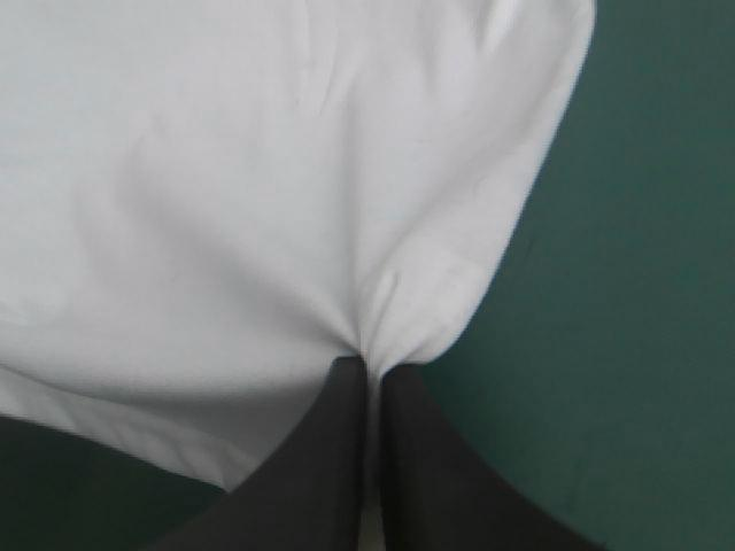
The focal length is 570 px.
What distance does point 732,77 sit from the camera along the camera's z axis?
1.011 feet

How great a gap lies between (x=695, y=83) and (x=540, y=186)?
0.330 ft

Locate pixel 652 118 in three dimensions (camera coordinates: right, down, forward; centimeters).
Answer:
(15.5, -7.0, 30.9)

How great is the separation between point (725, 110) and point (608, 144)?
6.3 centimetres

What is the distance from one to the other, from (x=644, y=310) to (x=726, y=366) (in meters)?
0.05

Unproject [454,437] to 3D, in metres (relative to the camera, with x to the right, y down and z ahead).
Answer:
(0.013, 0.029, 0.087)

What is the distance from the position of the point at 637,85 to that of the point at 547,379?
0.17m

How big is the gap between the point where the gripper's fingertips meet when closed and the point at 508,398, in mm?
195

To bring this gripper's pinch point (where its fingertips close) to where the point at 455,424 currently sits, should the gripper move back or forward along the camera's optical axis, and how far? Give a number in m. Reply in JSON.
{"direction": "forward", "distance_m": 0.175}

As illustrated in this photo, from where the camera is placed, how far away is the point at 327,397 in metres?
0.10

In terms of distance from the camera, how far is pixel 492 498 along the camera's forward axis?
0.233 feet

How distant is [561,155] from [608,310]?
0.09m

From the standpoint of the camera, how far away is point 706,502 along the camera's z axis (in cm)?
28.0

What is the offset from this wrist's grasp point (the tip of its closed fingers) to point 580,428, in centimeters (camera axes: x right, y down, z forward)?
(10.8, 6.0, 16.9)

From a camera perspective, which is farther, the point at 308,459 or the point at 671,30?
the point at 671,30

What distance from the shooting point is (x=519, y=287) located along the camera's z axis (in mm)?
304

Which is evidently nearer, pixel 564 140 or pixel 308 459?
pixel 308 459

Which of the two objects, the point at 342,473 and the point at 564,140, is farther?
the point at 564,140

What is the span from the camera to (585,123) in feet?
1.03

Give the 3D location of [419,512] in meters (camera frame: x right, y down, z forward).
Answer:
(0.006, 0.032, 0.068)

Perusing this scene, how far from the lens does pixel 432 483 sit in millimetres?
74

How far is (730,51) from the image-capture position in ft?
1.02

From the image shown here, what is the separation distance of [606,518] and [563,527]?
0.862 ft

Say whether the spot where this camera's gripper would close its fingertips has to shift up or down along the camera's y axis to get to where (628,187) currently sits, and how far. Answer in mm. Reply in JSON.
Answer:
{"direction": "up", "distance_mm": 65}

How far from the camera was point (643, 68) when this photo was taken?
0.32 metres
